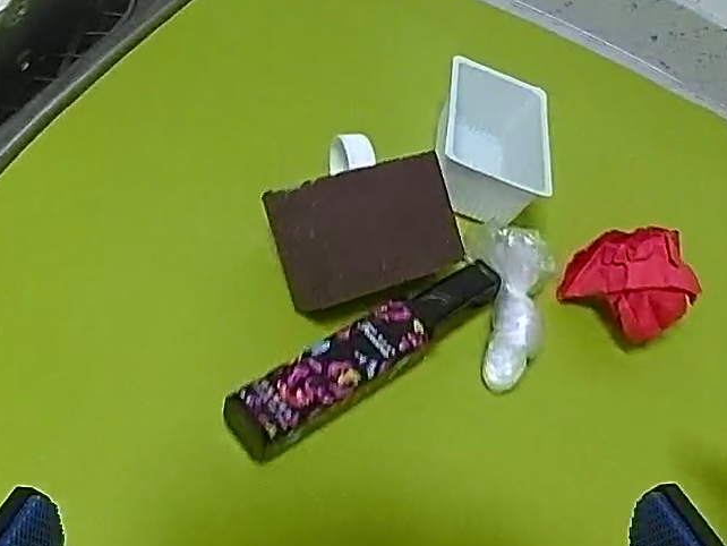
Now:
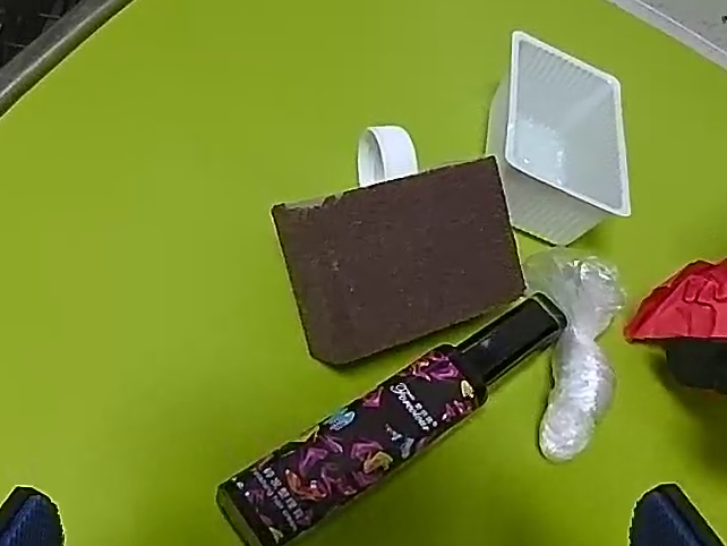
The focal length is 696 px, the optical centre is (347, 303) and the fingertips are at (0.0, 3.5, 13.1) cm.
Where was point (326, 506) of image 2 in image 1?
[309, 412]
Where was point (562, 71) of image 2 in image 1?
[497, 87]
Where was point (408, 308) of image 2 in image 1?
[371, 265]
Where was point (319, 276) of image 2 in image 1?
[300, 241]
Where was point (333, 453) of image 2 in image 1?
[314, 371]
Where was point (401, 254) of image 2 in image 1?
[364, 224]
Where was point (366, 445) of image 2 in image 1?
[339, 365]
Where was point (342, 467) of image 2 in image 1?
[321, 380]
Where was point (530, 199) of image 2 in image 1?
[470, 187]
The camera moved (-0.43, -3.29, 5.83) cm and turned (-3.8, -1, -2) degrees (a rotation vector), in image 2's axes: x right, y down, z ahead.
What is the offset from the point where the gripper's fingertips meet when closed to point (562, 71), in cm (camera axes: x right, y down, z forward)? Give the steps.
Same point in image 1: (497, 87)
Lens distortion: too large to triangulate
Depth by eye ≈ 27.4 cm
Right of the camera ≈ 9.1 cm
Down from the camera ≈ -9.8 cm
From the fingertips = (right, down, depth) - fingertips = (9.1, -9.8, 27.4) - (0.0, 3.5, 13.1) = (9.1, -13.3, 14.3) cm
Between the fingers? no
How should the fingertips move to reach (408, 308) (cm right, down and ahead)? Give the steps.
Same point in image 1: (371, 265)
Lens distortion: small
With the camera's turn undone = (371, 265) rotated by (3.8, 1, 2) degrees = (385, 220)
Parallax in y = 220 - 308 = -88 px
Pixels from centre = 220 - 303 = -83 px
Depth = (focal length * move down - pixels from centre * move ahead) / parallax = (696 * (-3.29) - (-83) * 5.83) / (-88) = (-2289.84 - (-483.89)) / (-88) = -1805.95 / (-88) = 20.5 cm
Right of the camera = (x - centre x) * depth / focal length = (408 - 347) * 20.5 / 696 = 1.8 cm
Down from the camera = (y - centre y) * depth / focal length = (308 - 303) * 20.5 / 696 = 0.1 cm
From the fingertips = (right, down, depth) - fingertips = (1.8, 0.1, 20.5) - (0.0, 3.5, 13.1) = (1.8, -3.4, 7.4) cm
Between the fingers? no
